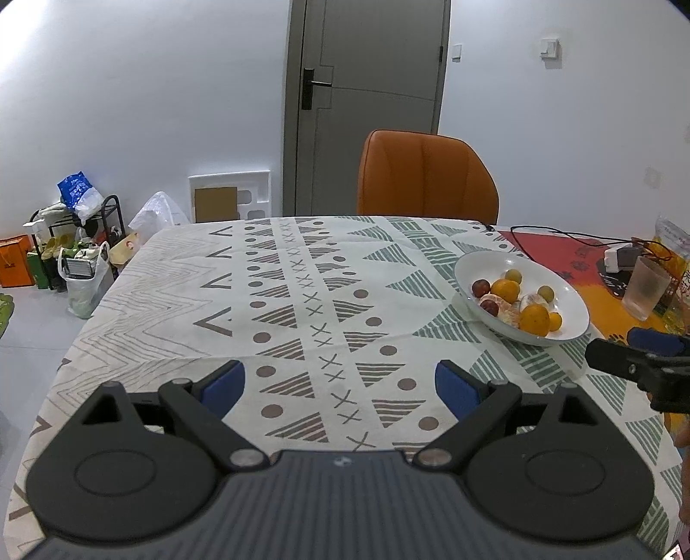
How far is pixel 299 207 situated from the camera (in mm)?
1830

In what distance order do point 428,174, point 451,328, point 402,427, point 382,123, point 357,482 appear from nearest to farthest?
point 357,482
point 402,427
point 451,328
point 428,174
point 382,123

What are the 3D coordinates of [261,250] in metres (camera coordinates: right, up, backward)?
(-0.125, 0.058, -0.488)

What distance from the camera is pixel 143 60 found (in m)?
1.14

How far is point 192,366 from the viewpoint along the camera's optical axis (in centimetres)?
28.5

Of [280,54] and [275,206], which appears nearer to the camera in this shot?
[280,54]

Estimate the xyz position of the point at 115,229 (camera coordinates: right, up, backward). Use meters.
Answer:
(-1.354, 0.349, -1.552)

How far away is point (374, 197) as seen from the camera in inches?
31.47

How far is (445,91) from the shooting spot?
1.56 m

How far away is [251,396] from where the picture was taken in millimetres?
267

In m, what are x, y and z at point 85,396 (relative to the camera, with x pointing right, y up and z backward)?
(-0.252, -0.106, -0.226)

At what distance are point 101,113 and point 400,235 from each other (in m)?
1.83

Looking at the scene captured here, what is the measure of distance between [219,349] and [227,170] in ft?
5.18

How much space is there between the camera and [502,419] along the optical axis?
75 millimetres

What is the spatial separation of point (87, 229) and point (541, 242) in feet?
6.92

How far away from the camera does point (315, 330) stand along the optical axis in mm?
349

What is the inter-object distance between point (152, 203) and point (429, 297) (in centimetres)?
157.6

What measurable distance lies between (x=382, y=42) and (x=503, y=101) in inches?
29.90

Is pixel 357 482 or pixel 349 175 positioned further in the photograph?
pixel 349 175

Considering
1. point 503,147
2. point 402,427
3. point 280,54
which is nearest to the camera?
point 402,427

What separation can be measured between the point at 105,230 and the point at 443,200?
5.601 feet

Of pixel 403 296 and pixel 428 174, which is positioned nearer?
pixel 403 296

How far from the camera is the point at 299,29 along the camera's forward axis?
1263mm
